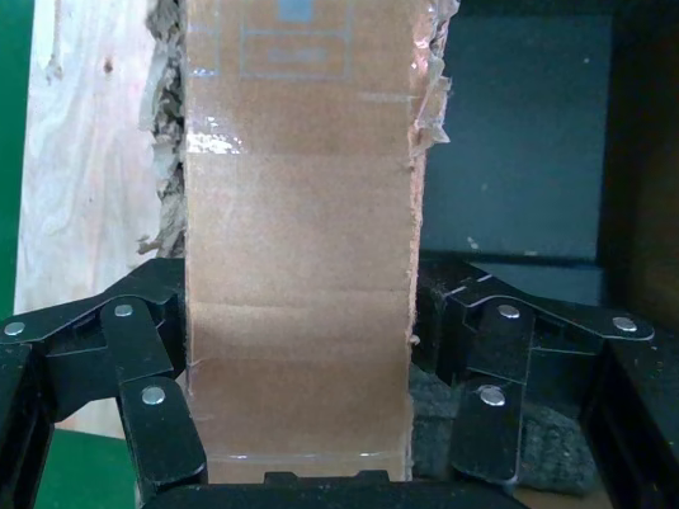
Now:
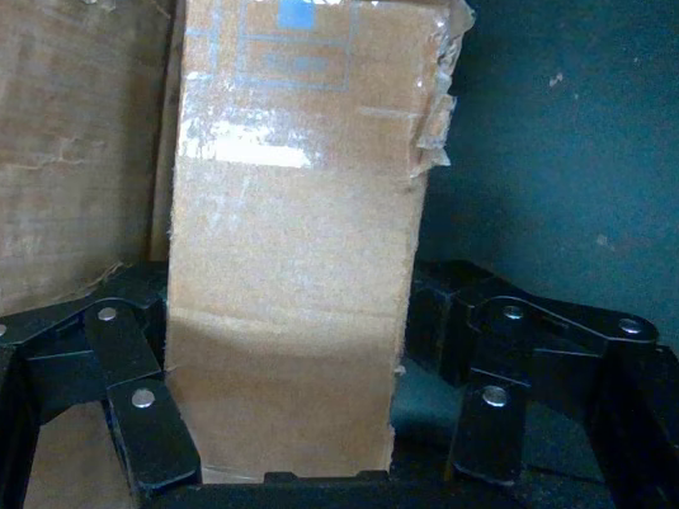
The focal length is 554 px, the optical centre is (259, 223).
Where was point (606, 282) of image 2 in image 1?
[489, 213]
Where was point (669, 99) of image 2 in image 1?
[510, 110]
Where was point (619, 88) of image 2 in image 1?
[485, 105]
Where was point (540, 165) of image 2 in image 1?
[448, 150]
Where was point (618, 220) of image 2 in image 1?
[492, 177]
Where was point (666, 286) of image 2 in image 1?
[520, 212]
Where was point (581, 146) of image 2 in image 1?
[469, 138]
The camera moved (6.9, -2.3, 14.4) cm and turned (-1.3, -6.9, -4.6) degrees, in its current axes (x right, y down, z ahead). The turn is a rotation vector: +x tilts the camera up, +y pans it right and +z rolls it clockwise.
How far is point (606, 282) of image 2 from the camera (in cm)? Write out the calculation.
Same point in image 1: (489, 213)
Lens distortion: small
Corrected for the turn = (489, 213) rotated by (1.3, 6.9, 4.6) degrees = (572, 222)
Disparity in y = 222 − 282 = -60 px
Pixels from centre = 222 − 223 = -1 px
Depth = (focal length × move down − pixels from centre × move ahead) / disparity = (554 × (-2.3) − (-1) × 14.4) / (-60) = (-1274.2 − (-14.4)) / (-60) = -1259.8 / (-60) = 21.0 cm
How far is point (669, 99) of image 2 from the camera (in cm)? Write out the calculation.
Same point in image 1: (510, 110)
Lens distortion: small
Corrected for the turn = (510, 110) rotated by (1.3, 6.9, 4.6) degrees = (607, 114)
Disparity in x = 607 − 669 = -62 px
Pixels from centre = 607 − 259 = 348 px
Depth = (focal length × move right − pixels from centre × move ahead) / disparity = (554 × 6.9 − 348 × 14.4) / (-62) = (3822.6 − 5011.2) / (-62) = -1188.6 / (-62) = 19.2 cm
